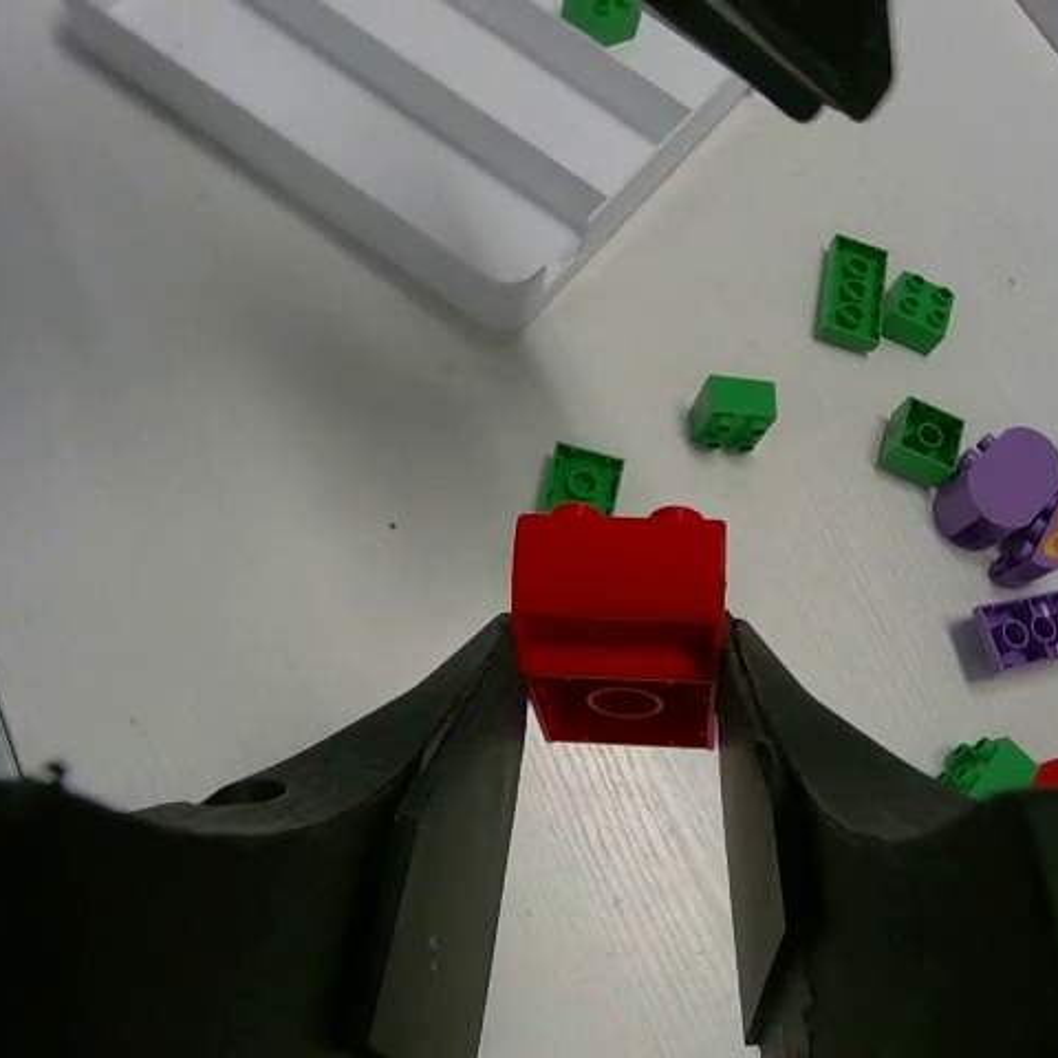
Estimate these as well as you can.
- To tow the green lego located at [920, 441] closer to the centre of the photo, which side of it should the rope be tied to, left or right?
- Left.
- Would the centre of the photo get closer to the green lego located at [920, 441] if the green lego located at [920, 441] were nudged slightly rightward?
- No.
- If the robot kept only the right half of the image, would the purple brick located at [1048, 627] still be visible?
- Yes.
